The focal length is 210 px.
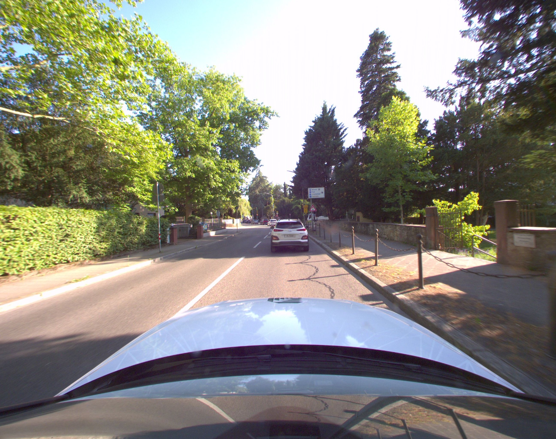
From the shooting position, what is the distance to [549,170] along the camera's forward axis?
502 cm

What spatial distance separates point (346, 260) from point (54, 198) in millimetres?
12426

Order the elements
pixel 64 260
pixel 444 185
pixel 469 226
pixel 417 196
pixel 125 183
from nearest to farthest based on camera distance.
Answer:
pixel 64 260
pixel 469 226
pixel 125 183
pixel 444 185
pixel 417 196

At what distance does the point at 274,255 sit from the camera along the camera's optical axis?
29.6ft

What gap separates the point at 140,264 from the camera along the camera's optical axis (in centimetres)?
794

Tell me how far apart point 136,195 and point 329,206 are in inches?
954

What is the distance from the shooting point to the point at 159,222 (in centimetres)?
1229

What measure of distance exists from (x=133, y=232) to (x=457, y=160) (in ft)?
81.0

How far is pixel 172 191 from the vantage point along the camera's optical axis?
18.9 m

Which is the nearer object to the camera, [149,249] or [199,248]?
[149,249]

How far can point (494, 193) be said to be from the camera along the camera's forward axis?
55.9ft

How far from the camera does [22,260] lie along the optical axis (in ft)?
19.4

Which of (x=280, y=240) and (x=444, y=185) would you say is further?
(x=444, y=185)

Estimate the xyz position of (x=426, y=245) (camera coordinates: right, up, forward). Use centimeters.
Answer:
(571, -104, 820)

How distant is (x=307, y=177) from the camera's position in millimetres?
28431

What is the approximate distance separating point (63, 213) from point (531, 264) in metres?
13.4

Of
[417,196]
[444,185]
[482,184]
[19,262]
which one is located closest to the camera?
[19,262]

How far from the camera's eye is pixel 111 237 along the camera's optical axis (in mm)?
8919

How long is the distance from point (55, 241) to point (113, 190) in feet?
21.7

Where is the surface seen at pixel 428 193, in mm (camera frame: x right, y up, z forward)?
(15937, 2643, 22567)

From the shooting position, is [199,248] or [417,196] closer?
[199,248]

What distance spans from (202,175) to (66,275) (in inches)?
603

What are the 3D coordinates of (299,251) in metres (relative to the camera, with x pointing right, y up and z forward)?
(0.81, -1.53, 9.71)
